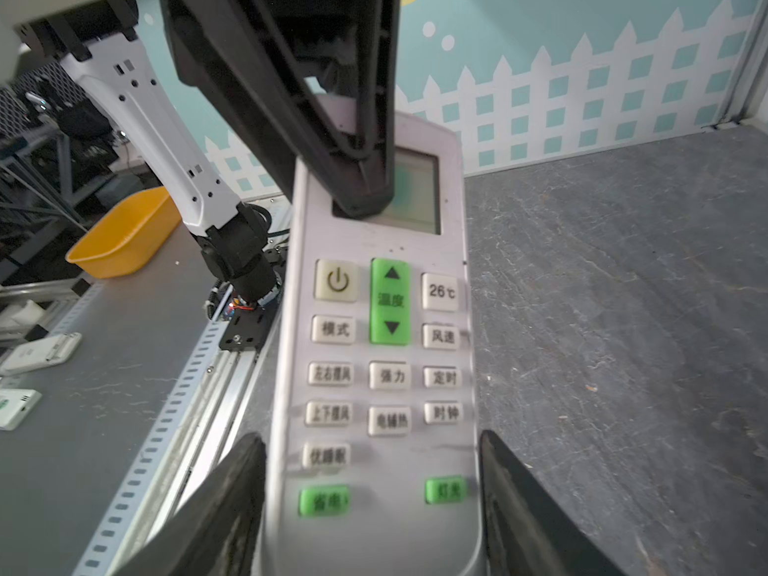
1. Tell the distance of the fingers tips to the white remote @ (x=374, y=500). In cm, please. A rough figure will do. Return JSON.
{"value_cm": 2}
